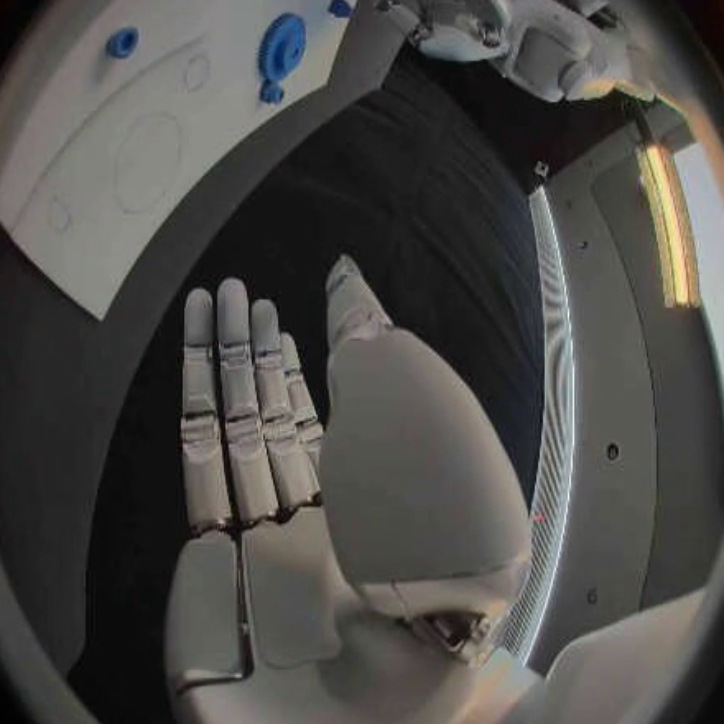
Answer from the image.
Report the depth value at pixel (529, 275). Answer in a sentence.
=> Its depth is about 55.1in.
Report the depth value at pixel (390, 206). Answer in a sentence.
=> Its depth is about 34.5in.
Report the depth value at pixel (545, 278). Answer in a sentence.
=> Its depth is about 59.7in.
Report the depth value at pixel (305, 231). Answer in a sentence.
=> Its depth is about 26.9in.
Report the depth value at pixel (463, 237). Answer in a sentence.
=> Its depth is about 41.9in.
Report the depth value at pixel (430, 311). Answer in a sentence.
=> Its depth is about 33.1in.
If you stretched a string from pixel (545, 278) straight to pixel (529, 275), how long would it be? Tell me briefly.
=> About 13.1in.
